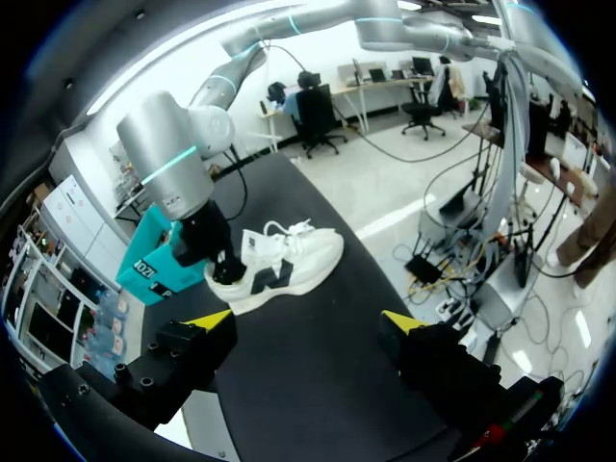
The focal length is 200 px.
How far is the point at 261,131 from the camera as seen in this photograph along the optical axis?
113.63 inches

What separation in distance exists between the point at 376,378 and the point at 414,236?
3.629 ft

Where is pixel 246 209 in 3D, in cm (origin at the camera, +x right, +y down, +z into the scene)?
(-21.5, -9.4, 68.5)

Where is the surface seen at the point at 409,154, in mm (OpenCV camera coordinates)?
(1203, -973, 2071)

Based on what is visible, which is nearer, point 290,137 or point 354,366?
point 354,366

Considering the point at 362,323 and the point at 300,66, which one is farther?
the point at 300,66

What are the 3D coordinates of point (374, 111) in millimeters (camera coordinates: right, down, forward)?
(1295, -2440, 3279)

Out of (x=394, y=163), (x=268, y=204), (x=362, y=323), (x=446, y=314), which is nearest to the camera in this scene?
(x=362, y=323)

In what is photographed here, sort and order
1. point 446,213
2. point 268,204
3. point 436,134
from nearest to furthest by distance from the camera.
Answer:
1. point 268,204
2. point 446,213
3. point 436,134

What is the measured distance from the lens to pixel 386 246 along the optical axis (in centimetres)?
132.3

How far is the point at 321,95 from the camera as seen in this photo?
1837mm

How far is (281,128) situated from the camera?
300.1 centimetres

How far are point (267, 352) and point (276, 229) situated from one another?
330 millimetres

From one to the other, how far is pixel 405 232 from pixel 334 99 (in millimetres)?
2767

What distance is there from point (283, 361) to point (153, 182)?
13.72 inches

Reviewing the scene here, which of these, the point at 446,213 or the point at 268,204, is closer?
the point at 268,204

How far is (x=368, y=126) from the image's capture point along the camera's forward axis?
299.5 cm

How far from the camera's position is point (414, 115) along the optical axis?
6.884ft

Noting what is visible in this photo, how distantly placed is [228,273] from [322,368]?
9.04 inches

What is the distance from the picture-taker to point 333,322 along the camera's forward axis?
13.29 inches

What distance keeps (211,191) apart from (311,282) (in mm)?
247

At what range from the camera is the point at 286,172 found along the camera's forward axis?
0.790m

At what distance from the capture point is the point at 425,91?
190.1 centimetres
